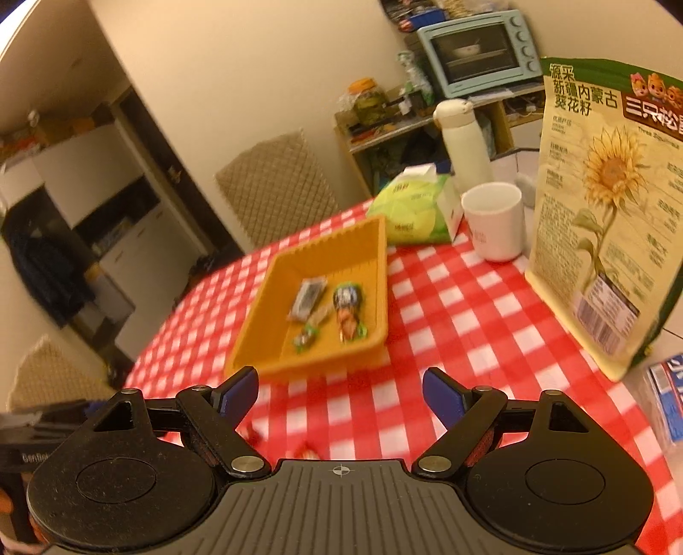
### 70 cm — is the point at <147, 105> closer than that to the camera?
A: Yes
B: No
B

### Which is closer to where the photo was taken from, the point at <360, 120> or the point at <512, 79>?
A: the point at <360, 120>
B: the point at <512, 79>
B

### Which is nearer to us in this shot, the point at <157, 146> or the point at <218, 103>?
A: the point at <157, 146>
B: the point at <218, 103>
B

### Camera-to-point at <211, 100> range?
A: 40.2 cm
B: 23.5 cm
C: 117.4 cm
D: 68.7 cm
C

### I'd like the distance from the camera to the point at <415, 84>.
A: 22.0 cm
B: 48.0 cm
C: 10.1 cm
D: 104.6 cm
D

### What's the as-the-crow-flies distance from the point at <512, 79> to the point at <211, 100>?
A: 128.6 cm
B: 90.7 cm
A

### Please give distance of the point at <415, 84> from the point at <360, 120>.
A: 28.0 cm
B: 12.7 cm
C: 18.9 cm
A

